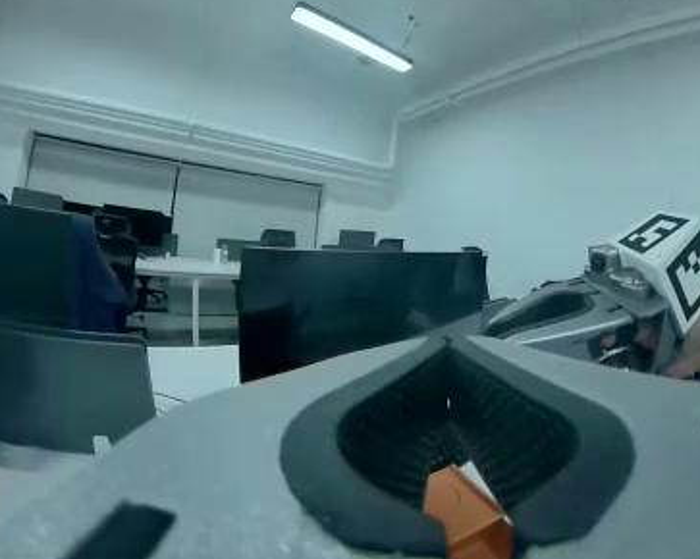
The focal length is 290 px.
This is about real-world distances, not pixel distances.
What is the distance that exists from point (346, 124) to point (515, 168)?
2365 millimetres

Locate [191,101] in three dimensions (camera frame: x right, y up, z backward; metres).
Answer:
(-1.885, 1.802, -2.850)

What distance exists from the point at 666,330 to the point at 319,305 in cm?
47.0

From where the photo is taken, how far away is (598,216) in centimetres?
177.1

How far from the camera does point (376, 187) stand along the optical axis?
4.18 m

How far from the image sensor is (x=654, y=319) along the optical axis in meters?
0.14

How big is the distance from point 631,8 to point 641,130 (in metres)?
1.22

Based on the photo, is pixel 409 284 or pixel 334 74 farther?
pixel 334 74

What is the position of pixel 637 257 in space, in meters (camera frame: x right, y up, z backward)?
(0.210, 0.002, -0.152)

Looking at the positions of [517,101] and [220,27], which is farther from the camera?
[220,27]

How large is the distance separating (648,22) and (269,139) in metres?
3.65

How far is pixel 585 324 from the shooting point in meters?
0.17

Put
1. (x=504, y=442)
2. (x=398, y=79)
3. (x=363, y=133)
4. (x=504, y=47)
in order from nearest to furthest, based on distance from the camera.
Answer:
(x=504, y=442) → (x=504, y=47) → (x=398, y=79) → (x=363, y=133)

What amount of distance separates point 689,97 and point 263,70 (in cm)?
457.9

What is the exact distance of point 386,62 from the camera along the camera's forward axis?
2.22 metres

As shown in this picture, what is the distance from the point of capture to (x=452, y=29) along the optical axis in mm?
2130

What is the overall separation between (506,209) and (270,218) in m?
2.87

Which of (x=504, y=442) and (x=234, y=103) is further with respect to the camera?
(x=234, y=103)

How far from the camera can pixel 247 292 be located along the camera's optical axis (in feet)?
1.50

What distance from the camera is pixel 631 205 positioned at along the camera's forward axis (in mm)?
1517

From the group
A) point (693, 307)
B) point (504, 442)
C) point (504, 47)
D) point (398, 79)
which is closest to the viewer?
point (504, 442)

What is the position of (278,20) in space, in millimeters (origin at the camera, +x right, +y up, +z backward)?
(-979, 2633, -2426)

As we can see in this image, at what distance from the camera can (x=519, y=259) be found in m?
2.48
